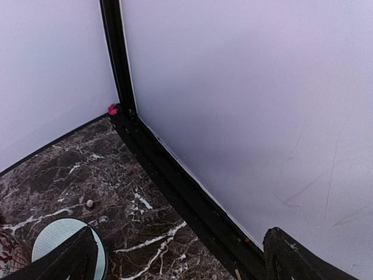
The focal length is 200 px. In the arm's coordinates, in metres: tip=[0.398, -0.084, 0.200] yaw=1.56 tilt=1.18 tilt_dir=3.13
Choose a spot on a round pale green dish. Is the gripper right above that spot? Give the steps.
Round pale green dish: at (55, 235)
Where the gripper would land: (182, 271)
Offset right in the image ≈ -0.175 m
Offset up in the image ≈ 0.024 m
Image right, in the arm's axes = (cos(yaw), sin(yaw)) = (cos(1.56), sin(1.56)) = (0.011, 1.000)
Image up, in the arm's axes = (-sin(yaw), cos(yaw)) = (-1.000, 0.011)
Move = offset right × image right + offset up × image up = -0.175 × (0.011, 1.000) + 0.024 × (-1.000, 0.011) = (-0.026, -0.175) m
Target = tip + move = (0.398, -0.084) + (-0.026, -0.175) = (0.372, -0.259) m
Distance to move = √((-0.026)² + (-0.175)²) = 0.177 m
Lined up (within 0.02 m)? 0.177 ≥ 0.02, so no
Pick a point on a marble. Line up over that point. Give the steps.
Marble: at (70, 169)
Where the gripper would land: (182, 271)
Offset right in the image ≈ -0.216 m
Offset up in the image ≈ 0.164 m
Image right, in the arm's axes = (cos(yaw), sin(yaw)) = (cos(1.56), sin(1.56)) = (0.011, 1.000)
Image up, in the arm's axes = (-sin(yaw), cos(yaw)) = (-1.000, 0.011)
Move = offset right × image right + offset up × image up = -0.216 × (0.011, 1.000) + 0.164 × (-1.000, 0.011) = (-0.166, -0.214) m
Target = tip + move = (0.398, -0.084) + (-0.166, -0.214) = (0.232, -0.298) m
Distance to move = √((-0.166)² + (-0.214)²) = 0.271 m
Lined up before the move (within 0.02 m)? 0.271 ≥ 0.02, so no
